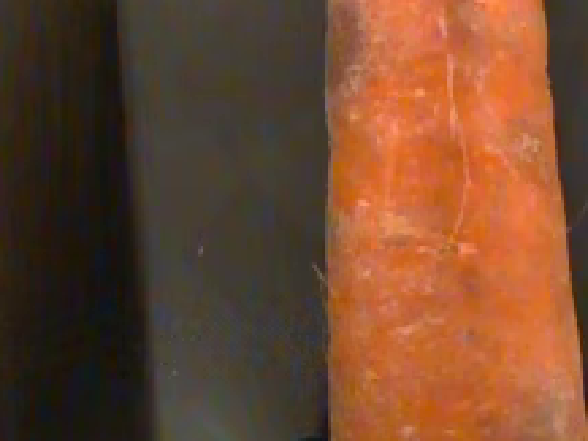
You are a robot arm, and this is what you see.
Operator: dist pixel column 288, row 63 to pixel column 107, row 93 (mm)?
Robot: about 19 mm
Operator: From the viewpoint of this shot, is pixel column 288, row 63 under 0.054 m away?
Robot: no
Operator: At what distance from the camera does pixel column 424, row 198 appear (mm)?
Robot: about 75 mm
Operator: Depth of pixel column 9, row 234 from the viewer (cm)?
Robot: about 9.7 cm
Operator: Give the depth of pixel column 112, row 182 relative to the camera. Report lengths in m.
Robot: about 0.098 m
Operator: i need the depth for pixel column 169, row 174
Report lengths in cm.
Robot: about 9.7 cm
